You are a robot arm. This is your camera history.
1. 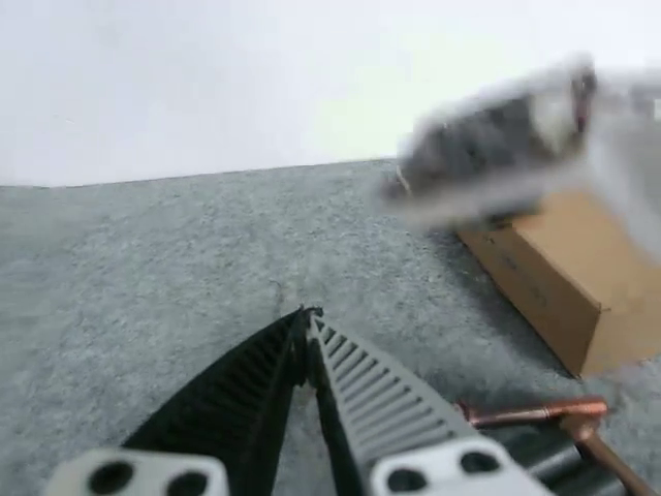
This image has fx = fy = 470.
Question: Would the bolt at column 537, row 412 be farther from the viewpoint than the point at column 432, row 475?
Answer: Yes.

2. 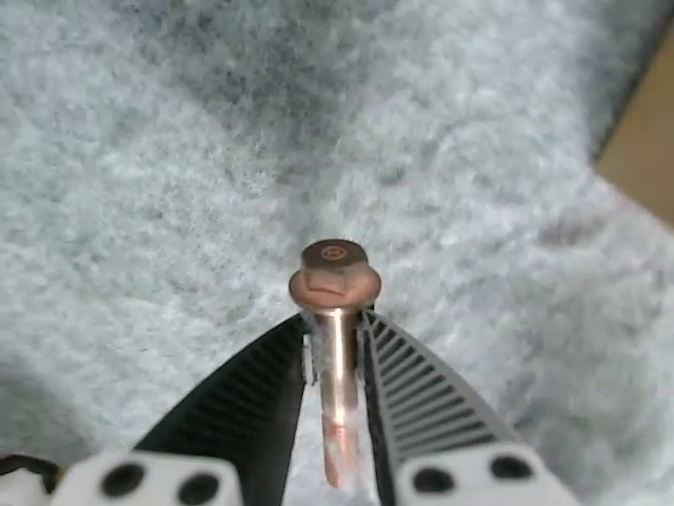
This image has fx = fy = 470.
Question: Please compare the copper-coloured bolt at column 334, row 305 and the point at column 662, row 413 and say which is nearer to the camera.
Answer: It looks like the copper-coloured bolt at column 334, row 305 is nearer.

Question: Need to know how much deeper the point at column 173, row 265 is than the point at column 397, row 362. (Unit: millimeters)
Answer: Roughly 59 millimeters.

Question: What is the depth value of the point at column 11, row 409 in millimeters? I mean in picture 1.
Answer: Looks like 254 millimeters.

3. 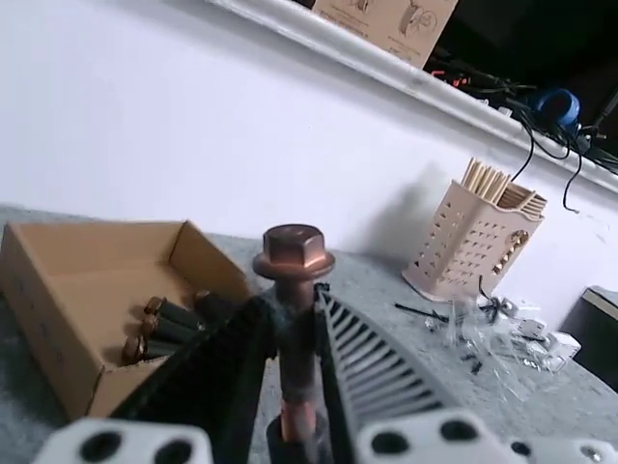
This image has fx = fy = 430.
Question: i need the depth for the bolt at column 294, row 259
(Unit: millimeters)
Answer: 120 millimeters.

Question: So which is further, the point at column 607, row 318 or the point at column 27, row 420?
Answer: The more distant is the point at column 607, row 318.

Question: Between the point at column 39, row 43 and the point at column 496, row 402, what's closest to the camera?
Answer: That's the point at column 39, row 43.

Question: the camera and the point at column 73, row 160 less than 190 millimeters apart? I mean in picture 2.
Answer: Yes.

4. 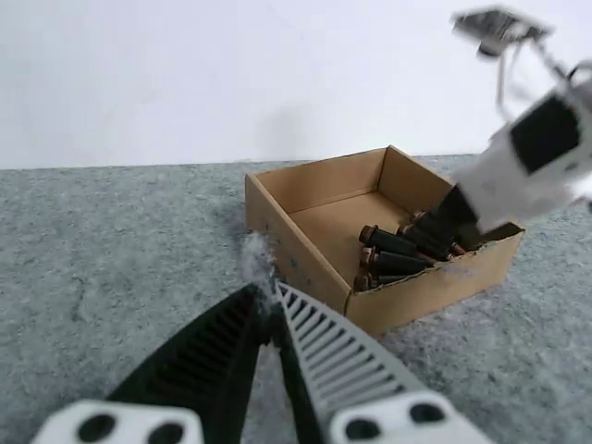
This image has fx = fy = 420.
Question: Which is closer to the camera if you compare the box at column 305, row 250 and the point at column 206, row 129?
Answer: The box at column 305, row 250 is nearer the lens.

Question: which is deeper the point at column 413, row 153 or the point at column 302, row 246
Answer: Probably the point at column 413, row 153.

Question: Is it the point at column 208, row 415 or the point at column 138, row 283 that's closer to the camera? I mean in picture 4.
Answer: That would be the point at column 208, row 415.

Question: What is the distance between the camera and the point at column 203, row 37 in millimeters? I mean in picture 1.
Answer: The depth is 384 millimeters.

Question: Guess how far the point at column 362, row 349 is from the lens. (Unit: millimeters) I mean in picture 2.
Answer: About 117 millimeters from the camera.

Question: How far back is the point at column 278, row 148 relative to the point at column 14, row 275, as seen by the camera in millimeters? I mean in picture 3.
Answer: 224 millimeters.

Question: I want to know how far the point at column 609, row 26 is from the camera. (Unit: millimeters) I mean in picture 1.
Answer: Estimated at 372 millimeters.

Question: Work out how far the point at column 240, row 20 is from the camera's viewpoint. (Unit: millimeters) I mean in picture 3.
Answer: 422 millimeters.

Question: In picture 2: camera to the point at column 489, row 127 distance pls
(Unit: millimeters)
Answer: I'd say 136 millimeters.

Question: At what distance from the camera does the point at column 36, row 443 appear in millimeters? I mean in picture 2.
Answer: It's roughly 210 millimeters from the lens.

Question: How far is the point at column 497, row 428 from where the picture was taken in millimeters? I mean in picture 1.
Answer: I'd estimate 211 millimeters.

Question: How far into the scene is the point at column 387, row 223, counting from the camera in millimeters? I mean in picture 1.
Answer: Roughly 355 millimeters from the viewpoint.

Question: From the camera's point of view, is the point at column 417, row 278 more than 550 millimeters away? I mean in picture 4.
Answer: No.

